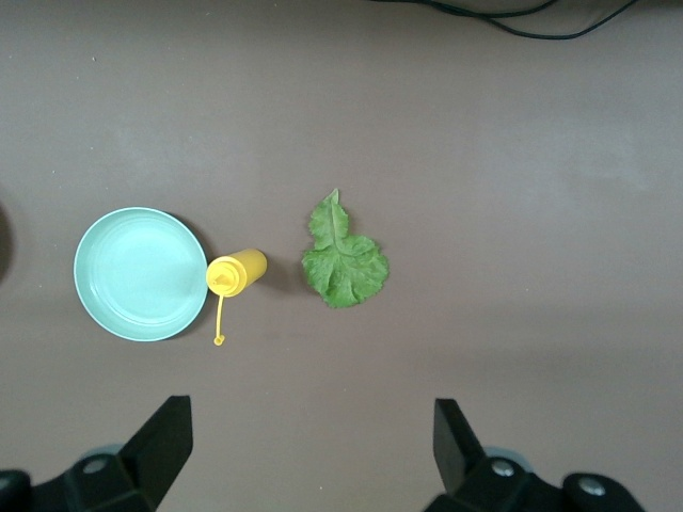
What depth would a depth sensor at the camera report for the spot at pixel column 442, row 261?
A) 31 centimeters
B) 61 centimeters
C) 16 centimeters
B) 61 centimeters

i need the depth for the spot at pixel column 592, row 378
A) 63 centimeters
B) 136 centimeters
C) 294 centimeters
A) 63 centimeters

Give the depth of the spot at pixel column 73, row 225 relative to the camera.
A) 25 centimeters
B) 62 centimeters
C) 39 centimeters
B) 62 centimeters

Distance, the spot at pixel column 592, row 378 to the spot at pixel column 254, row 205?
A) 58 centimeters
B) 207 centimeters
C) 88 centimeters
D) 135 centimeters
A) 58 centimeters

